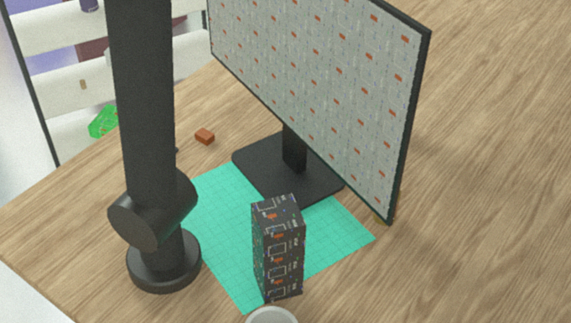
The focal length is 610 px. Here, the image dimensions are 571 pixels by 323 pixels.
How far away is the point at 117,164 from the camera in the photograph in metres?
1.322

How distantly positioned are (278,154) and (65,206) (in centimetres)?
45.9

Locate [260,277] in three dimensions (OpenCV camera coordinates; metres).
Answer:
(-0.043, 0.199, 1.052)

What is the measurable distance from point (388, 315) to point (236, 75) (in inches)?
23.52

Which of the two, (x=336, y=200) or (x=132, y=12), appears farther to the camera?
(x=336, y=200)

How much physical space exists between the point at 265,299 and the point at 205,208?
0.841 feet

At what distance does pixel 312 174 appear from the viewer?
1288mm

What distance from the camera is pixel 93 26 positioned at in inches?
83.56

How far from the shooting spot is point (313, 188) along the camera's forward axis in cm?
126.0

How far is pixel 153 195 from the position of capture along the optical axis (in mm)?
934

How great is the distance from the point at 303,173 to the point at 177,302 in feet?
1.273

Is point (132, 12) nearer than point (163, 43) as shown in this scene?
Yes

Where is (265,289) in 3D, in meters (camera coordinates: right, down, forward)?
(-0.034, 0.218, 1.040)

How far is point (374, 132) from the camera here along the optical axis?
962 millimetres

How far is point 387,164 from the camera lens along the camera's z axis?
0.964 meters

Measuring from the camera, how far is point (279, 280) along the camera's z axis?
1.035 metres

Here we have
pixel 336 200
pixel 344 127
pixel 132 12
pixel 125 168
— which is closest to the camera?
pixel 132 12
